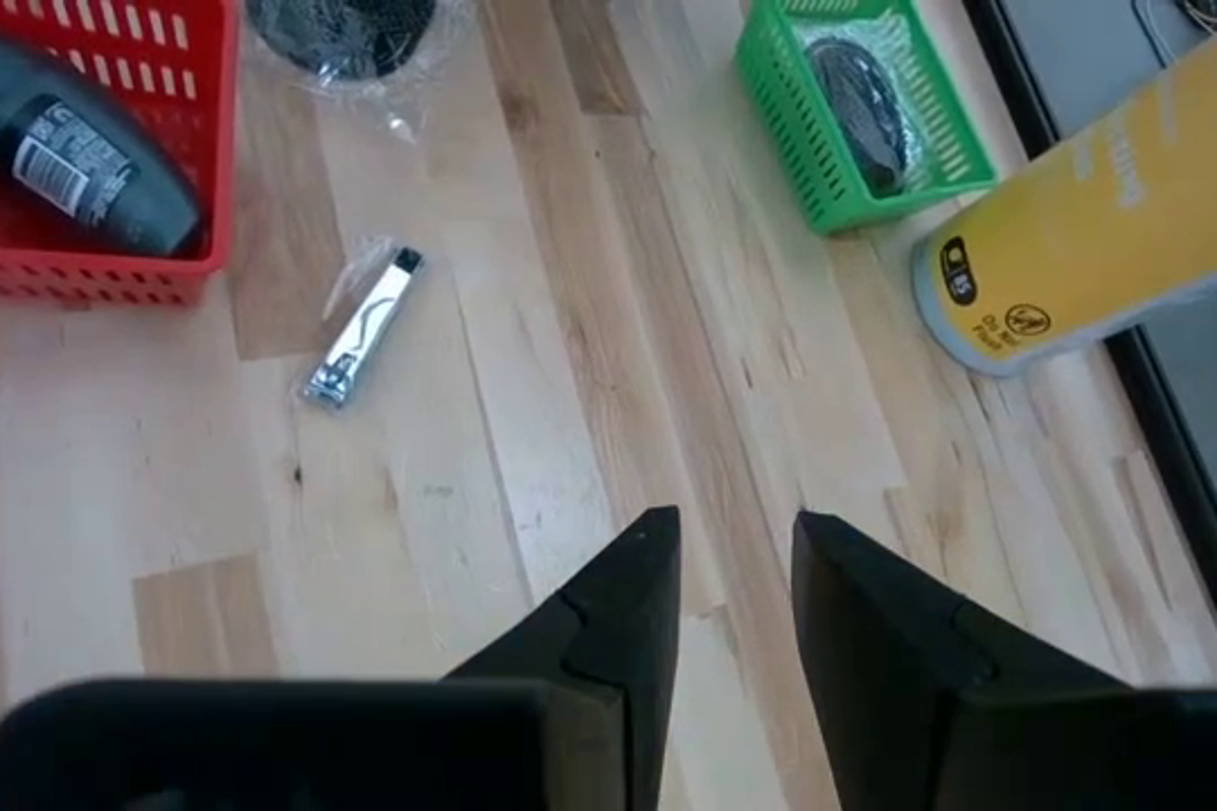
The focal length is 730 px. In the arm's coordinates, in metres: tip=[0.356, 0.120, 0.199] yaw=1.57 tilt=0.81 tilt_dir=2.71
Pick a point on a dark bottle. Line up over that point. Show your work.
Dark bottle: at (32, 116)
Spot straight below the gripper: (483, 625)
Gap right in the picture ~ -0.166 m
Gap up in the picture ~ 0.149 m
Picture right, in the arm's axes = (cos(yaw), sin(yaw)) = (cos(1.57), sin(1.57)) = (0.001, 1.000)
Picture up, in the arm's axes = (-sin(yaw), cos(yaw)) = (-1.000, 0.001)
Move = gap right * picture right + gap up * picture up = -0.166 * (0.001, 1.000) + 0.149 * (-1.000, 0.001) = (-0.149, -0.166) m
Target = tip + move = (0.356, 0.120) + (-0.149, -0.166) = (0.207, -0.046) m
Length of the move = sqrt((-0.149)**2 + (-0.166)**2) = 0.223 m
Lined up to begin with (within 0.02 m)? 0.223 >= 0.02, so no
